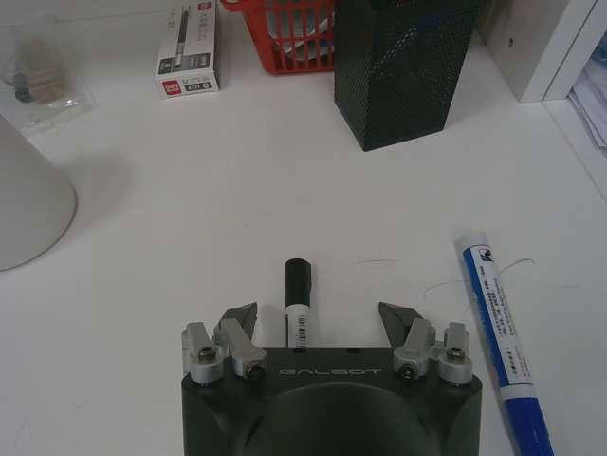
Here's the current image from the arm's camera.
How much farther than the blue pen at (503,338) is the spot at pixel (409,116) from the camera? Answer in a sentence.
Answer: With the blue pen at (503,338) set to zero depth, the spot at pixel (409,116) sits at 8.5 cm.
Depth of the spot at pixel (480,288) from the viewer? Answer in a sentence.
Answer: The camera is separated from the spot at pixel (480,288) by 21.6 cm.
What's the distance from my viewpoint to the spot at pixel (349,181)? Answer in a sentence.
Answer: The depth at the spot at pixel (349,181) is 28.4 cm.
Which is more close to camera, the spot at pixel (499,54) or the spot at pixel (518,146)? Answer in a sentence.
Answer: Checking the spot at pixel (499,54) against the spot at pixel (518,146), the one with less depth is the spot at pixel (518,146).
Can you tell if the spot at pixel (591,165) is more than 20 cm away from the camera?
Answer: Yep.
